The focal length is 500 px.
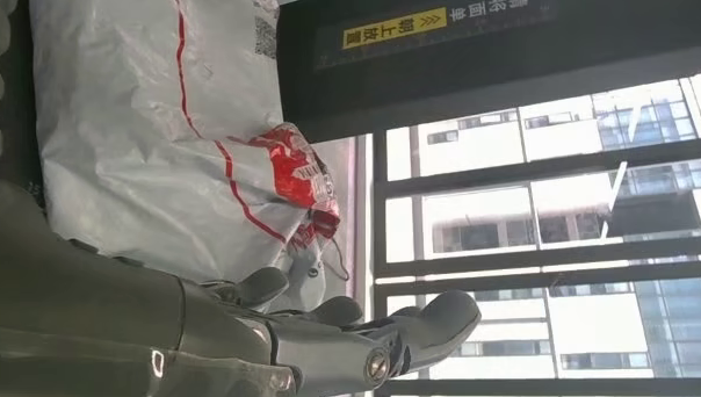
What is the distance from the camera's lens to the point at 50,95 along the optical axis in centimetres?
25.8

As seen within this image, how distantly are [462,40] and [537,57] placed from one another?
0.064 m

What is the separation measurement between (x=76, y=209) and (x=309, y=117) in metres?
0.229

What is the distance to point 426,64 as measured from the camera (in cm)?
41.9

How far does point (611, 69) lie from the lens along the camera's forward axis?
368mm

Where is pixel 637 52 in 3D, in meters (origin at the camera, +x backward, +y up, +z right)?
(-0.357, 0.105, 0.207)

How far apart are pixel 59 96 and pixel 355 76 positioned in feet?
0.811

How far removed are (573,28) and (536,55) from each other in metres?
0.034

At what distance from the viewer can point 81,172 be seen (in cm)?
25.3

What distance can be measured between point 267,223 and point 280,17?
27.3 cm

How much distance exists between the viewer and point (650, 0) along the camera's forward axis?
36.6cm

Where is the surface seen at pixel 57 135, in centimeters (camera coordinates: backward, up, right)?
(-25.4, 3.3, -15.2)

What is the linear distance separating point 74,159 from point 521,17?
342 mm

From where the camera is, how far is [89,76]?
10.12 inches

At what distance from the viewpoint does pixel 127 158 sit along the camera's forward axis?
0.258m

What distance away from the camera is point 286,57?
473 millimetres

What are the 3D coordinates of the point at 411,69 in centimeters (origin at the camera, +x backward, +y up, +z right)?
(-42.3, 11.0, 5.2)

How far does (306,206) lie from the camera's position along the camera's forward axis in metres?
0.315
